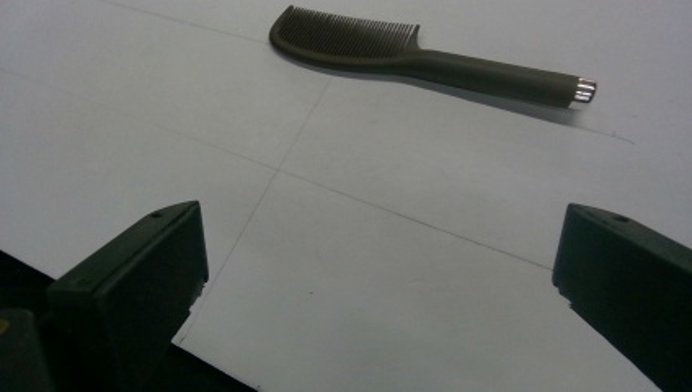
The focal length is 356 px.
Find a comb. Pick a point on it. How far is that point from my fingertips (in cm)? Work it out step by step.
Where the fingertips would meet: pixel (373, 216), depth ≈ 11.2 cm
Comb: pixel (424, 54), depth ≈ 22.7 cm
Forward = object depth − fingertip depth = 22.7 − 11.2 = 11.5 cm
Right of the fingertips ≈ 4.2 cm
Down from the fingertips ≈ -9.7 cm
Total distance = √(forward² + right² + down²) = √(11.5² + 4.2² + (-9.7)²) = 15.6 cm
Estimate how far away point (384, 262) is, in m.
0.188
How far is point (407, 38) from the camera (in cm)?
24.7
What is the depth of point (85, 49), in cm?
27.8
